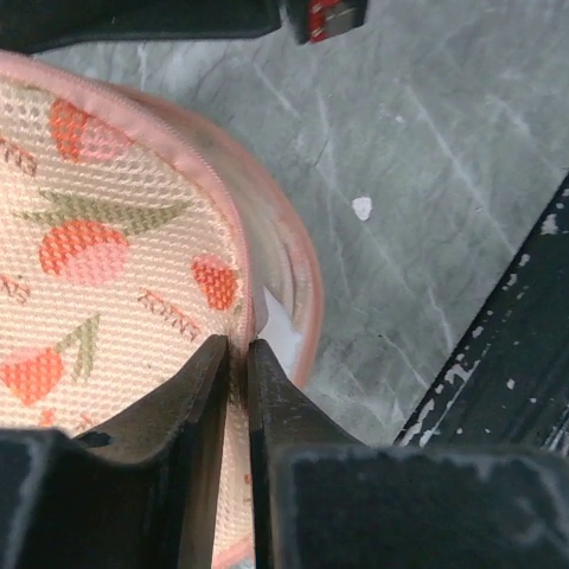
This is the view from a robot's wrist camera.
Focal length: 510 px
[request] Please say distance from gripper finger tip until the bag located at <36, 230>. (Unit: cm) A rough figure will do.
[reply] 7 cm.
